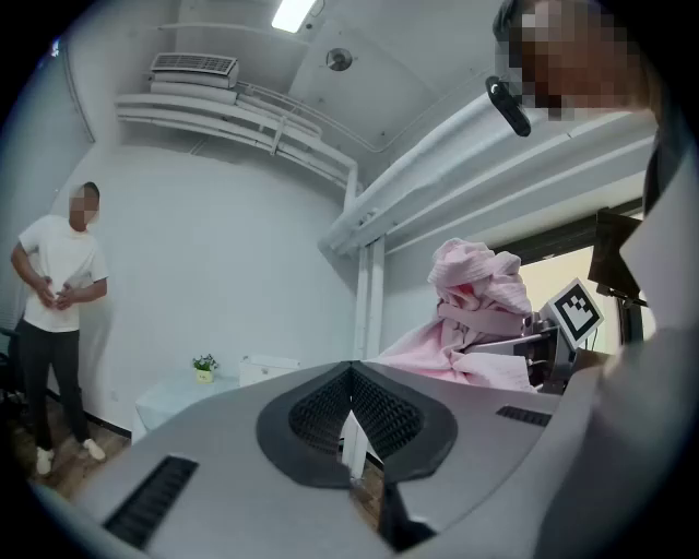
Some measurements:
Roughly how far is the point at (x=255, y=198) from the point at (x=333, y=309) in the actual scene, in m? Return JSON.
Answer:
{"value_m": 1.041}
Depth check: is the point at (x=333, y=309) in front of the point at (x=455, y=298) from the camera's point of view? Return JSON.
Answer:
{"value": false}
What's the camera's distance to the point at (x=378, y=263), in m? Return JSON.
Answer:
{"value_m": 1.411}
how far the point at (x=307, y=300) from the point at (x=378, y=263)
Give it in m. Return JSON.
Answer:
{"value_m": 0.674}
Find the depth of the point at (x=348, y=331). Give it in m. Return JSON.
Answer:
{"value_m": 1.269}
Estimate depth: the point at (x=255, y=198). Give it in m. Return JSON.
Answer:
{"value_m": 1.056}
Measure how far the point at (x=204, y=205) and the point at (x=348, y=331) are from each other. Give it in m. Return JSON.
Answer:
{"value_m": 1.417}
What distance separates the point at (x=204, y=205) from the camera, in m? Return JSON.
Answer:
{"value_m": 0.860}
